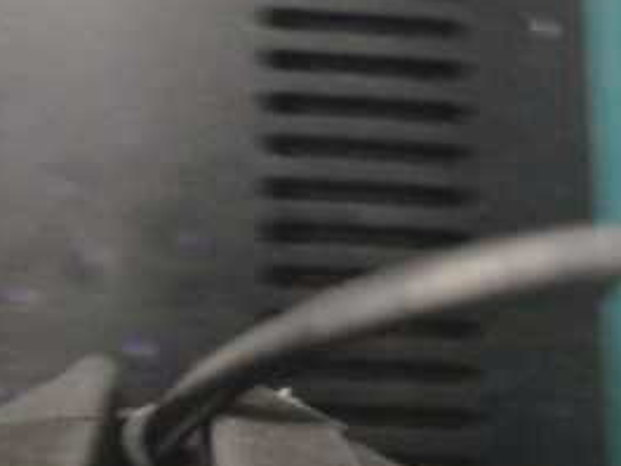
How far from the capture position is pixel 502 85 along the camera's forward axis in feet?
0.72

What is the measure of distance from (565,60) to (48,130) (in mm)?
74

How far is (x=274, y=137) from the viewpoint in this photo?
21.3 cm

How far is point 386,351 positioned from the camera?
206mm

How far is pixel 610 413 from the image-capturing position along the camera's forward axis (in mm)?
211

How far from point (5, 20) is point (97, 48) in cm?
1.3

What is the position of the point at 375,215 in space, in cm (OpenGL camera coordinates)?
(0.9, 0.2, -21.1)

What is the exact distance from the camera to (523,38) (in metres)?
0.22

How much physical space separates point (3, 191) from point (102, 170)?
14 mm

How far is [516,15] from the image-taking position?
8.78 inches

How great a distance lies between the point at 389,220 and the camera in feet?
0.69

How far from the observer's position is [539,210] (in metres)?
0.22

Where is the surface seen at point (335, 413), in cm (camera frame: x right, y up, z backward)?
(0.3, -2.4, -20.3)

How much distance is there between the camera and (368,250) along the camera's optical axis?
210 mm

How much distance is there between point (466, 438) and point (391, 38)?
5.7cm

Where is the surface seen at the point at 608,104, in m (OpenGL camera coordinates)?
(0.081, 0.035, -0.435)

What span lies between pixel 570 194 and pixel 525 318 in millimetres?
19
